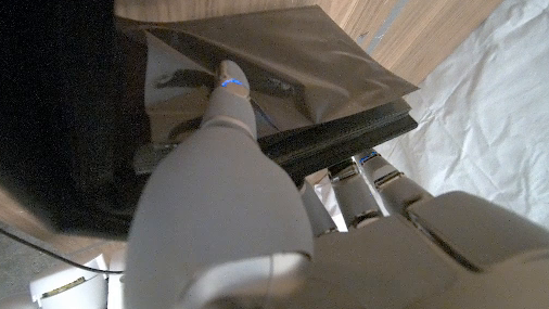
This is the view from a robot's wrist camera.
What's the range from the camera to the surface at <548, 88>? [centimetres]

38.3 cm

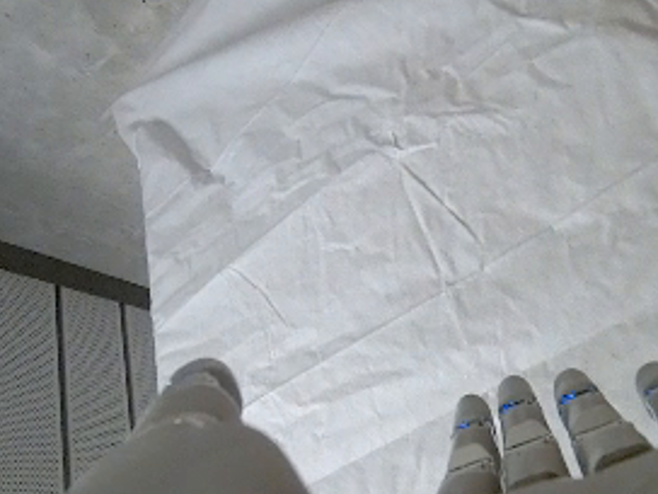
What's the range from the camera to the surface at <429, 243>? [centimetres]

62.3 cm

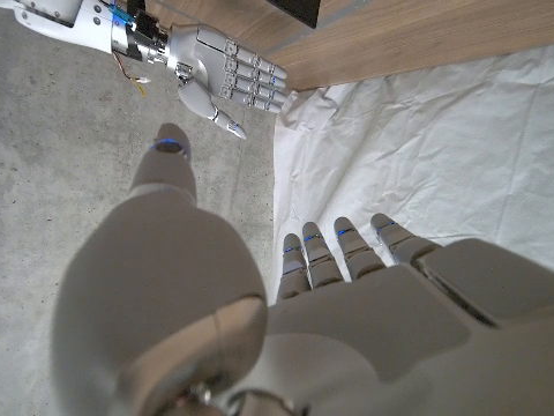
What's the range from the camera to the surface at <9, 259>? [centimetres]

68.0 cm

